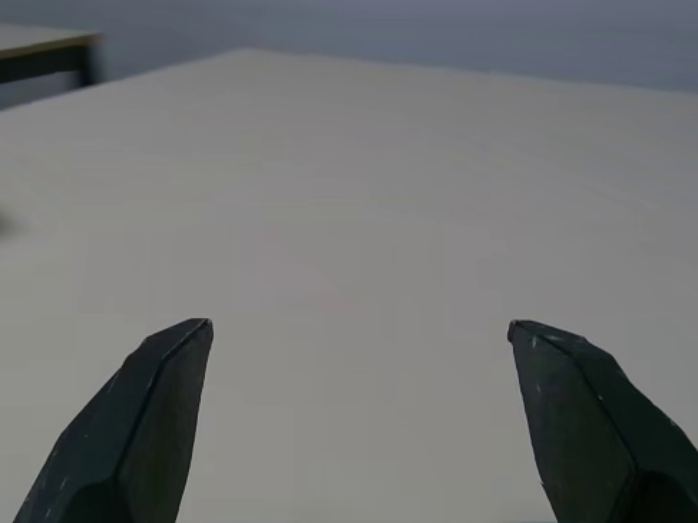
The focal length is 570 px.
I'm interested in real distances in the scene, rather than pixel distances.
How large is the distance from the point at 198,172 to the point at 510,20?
2.204 feet

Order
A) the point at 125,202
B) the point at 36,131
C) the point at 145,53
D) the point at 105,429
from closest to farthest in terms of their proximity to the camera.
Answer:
1. the point at 105,429
2. the point at 125,202
3. the point at 36,131
4. the point at 145,53

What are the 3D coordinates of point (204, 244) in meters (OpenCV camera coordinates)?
(-0.105, -0.012, 0.407)

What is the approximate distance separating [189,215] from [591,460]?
0.40m

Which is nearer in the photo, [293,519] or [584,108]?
[293,519]

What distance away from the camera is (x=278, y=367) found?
28.7 cm

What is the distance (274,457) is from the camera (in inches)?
9.17

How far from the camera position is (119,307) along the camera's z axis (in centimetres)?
32.8

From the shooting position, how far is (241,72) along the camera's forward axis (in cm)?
100.6

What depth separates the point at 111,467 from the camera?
7.7 centimetres

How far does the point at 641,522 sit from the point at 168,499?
7.5cm

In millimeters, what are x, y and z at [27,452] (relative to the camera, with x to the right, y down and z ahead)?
(-135, 80, 223)

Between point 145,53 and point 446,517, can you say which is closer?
point 446,517

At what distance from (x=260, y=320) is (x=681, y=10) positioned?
33.73 inches

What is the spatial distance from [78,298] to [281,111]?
48.9 cm

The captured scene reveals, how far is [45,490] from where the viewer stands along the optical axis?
2.86 inches

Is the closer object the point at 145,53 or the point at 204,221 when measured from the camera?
the point at 204,221

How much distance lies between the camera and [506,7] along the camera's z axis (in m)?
0.97

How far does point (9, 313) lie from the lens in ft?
1.04

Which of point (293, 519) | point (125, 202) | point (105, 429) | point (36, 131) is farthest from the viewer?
point (36, 131)

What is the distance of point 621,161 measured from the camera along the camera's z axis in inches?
23.99

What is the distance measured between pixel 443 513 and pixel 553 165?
45.3 cm

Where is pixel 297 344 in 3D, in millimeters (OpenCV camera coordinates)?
(-28, 45, 304)
